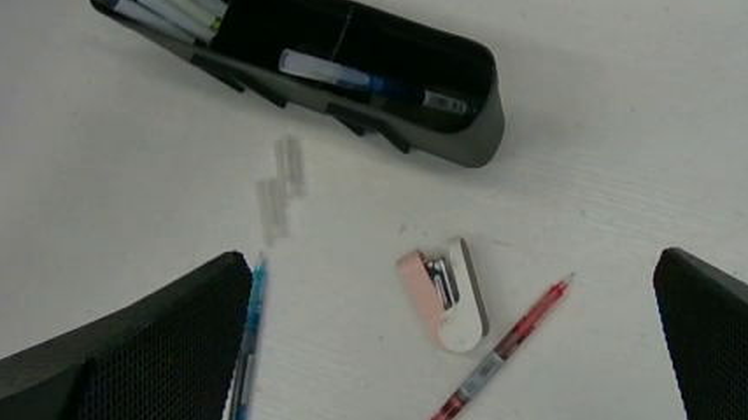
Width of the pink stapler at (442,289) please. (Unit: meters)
About 0.038 m.
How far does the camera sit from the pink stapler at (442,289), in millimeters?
About 401 mm.
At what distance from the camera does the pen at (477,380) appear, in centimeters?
About 40.4 cm.
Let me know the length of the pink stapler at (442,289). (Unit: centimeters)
About 5.5 cm.
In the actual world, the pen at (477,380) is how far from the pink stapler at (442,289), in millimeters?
About 58 mm.
